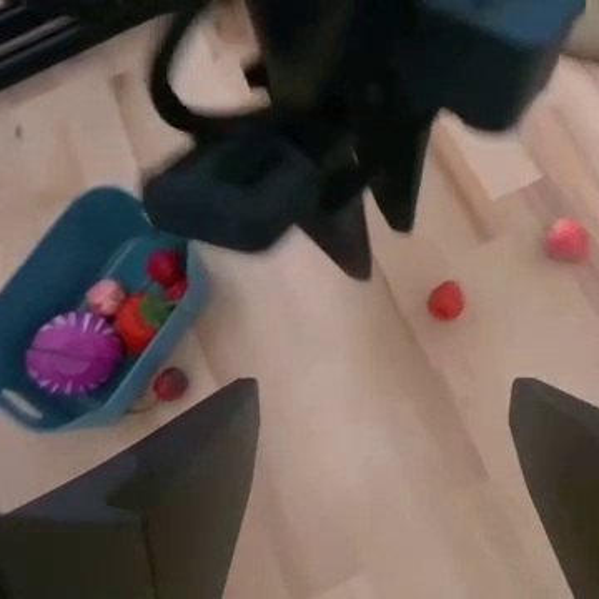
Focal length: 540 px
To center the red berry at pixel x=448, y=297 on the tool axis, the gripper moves 5.8 centimeters to the right and 6.5 centimeters down.
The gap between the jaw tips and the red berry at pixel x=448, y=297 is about 25.3 centimeters.
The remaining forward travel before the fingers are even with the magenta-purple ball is 21.7 centimeters.
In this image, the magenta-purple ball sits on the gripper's left.
